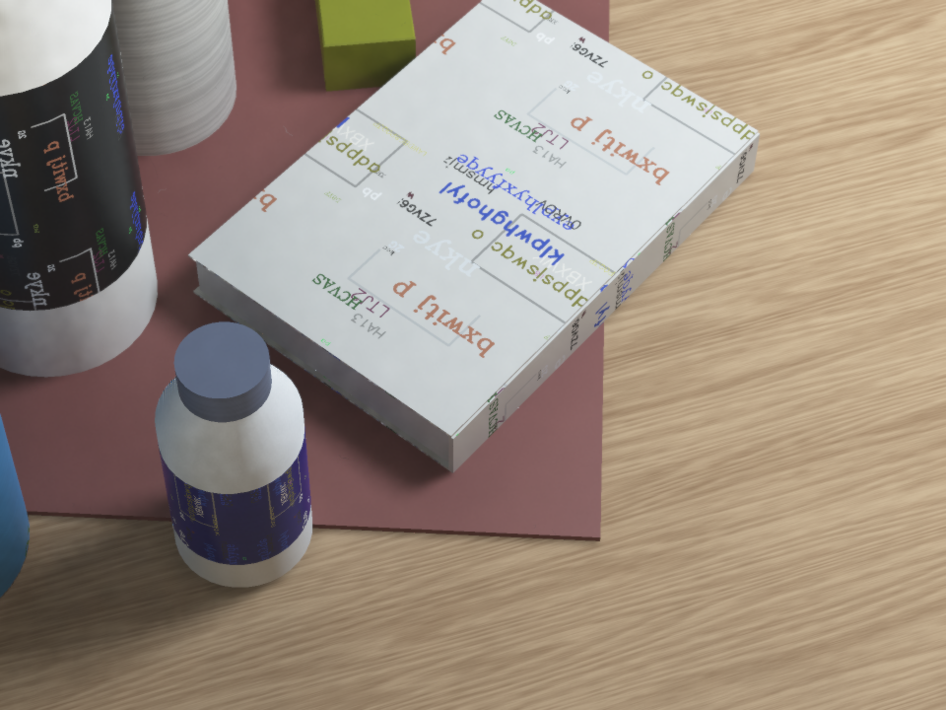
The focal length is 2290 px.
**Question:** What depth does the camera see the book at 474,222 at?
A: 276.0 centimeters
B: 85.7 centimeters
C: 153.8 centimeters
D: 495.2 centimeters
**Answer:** B

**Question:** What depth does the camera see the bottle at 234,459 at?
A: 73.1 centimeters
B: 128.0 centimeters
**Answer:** A

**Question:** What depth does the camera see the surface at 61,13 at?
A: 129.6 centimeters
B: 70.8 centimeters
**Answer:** B

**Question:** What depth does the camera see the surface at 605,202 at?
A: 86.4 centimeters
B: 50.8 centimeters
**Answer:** A

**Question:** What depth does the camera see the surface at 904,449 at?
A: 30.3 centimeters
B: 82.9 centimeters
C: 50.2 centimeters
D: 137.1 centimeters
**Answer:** B

